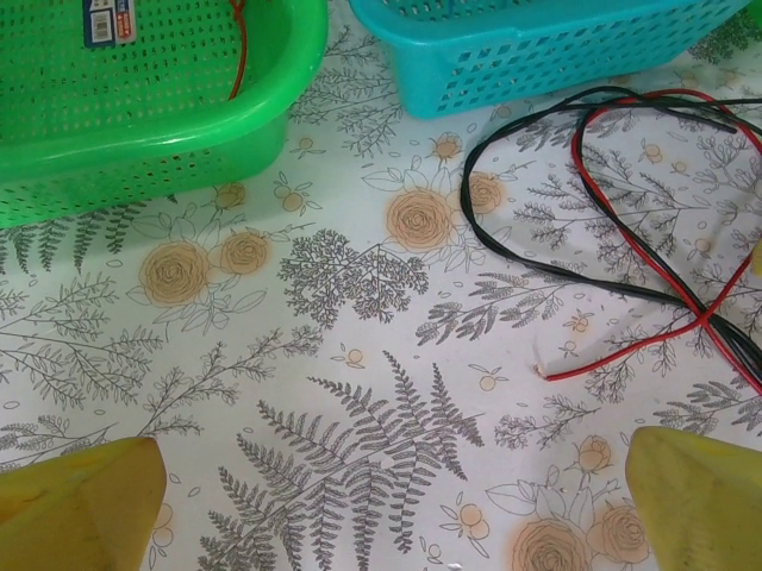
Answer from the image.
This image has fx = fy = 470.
Q: lateral offset of the small white label near (116,20) from the end effector's fingertips.
[1] right: 18.9 cm
[2] left: 18.9 cm
Answer:
[2] left: 18.9 cm
Is the green basket near (154,143) to the gripper's left or to its right?
[1] left
[2] right
Answer:
[1] left
Along the tool's pointing axis, how far past the tip is the green basket near (154,143)?
[1] 5.6 cm
[2] 57.1 cm
[3] 26.4 cm
[4] 12.2 cm
Answer:
[4] 12.2 cm
if the hand moves 20 cm straight ahead, does it still fall short of the small white label near (116,20)
[1] Yes
[2] No
Answer:
[1] Yes
